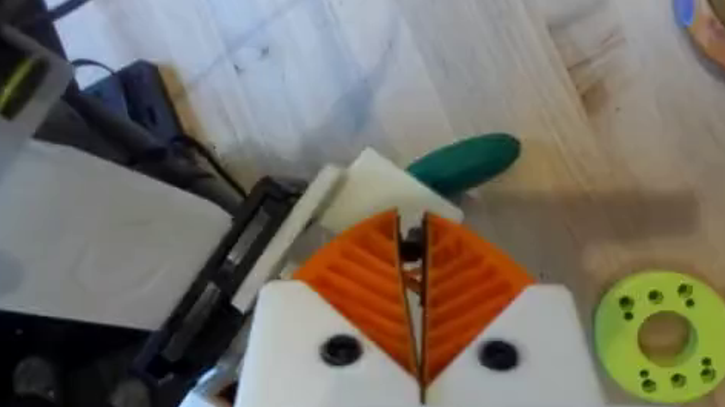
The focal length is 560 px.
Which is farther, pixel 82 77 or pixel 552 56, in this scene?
pixel 82 77

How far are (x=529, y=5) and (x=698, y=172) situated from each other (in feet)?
0.547

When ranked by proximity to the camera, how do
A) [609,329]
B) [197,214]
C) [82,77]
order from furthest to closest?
[82,77] > [609,329] > [197,214]

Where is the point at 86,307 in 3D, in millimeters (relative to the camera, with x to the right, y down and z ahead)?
(-96, 37, 206)

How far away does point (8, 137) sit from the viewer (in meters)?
0.168

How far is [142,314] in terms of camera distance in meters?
0.224

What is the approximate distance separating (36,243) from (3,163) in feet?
0.094

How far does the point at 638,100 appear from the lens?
37.8 cm

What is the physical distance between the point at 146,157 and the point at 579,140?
0.284m

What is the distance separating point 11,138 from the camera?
169 mm

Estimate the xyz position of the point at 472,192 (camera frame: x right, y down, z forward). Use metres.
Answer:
(0.081, -0.008, 0.406)

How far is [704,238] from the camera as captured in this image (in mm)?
367

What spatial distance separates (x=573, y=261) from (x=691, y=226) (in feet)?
0.272

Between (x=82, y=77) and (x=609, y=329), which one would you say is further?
(x=82, y=77)

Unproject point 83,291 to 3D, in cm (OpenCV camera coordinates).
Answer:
(-9.6, 3.0, 20.4)

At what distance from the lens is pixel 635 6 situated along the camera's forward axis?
378 mm

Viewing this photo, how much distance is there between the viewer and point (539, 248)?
39.4 centimetres

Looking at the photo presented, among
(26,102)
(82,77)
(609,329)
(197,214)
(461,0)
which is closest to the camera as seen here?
(26,102)

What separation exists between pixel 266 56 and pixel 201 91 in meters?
0.060

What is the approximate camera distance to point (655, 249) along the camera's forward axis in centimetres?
37.5

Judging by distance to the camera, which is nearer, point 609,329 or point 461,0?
point 609,329

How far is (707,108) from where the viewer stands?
1.203 feet

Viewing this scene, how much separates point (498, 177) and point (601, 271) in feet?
0.322
